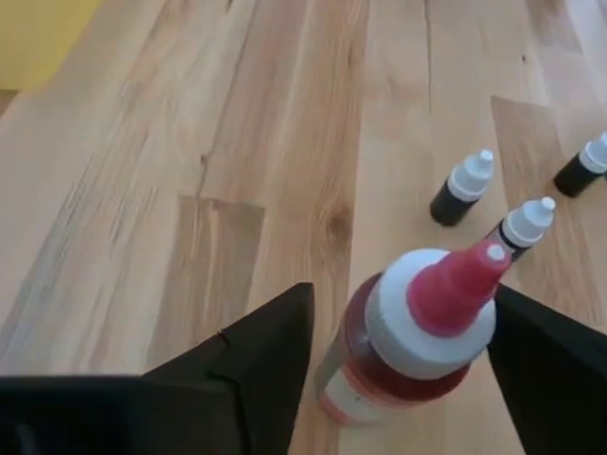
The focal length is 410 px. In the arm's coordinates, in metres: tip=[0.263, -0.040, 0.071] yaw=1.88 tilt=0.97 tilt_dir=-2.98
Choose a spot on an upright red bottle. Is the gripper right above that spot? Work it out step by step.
Upright red bottle: pixel (412, 331)
Where the gripper would land: (400, 302)
Offset right in the picture ≈ -0.005 m (measured parallel to the ground, though from here the point appears right of the landing spot)
Offset up in the picture ≈ -0.016 m
Picture right, in the arm's axes = (cos(yaw), sin(yaw)) = (cos(1.88), sin(1.88)) = (-0.304, 0.953)
Picture up, in the arm's axes = (-sin(yaw), cos(yaw)) = (-0.953, -0.304)
Move = offset right × picture right + offset up × picture up = -0.005 × (-0.304, 0.953) + (-0.016) × (-0.953, -0.304) = (0.017, 0.000) m
Target = tip + move = (0.263, -0.040) + (0.017, 0.000) = (0.280, -0.040) m
Distance to move = √(0.017² + 0.000²) = 0.017 m
Lined up (within 0.02 m)? 0.017 < 0.02, so yes
